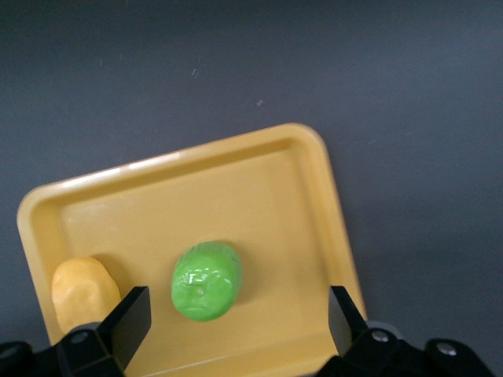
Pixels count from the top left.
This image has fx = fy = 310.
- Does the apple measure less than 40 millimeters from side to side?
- nope
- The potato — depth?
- about 293 millimeters
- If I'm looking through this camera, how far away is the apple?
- about 276 millimeters
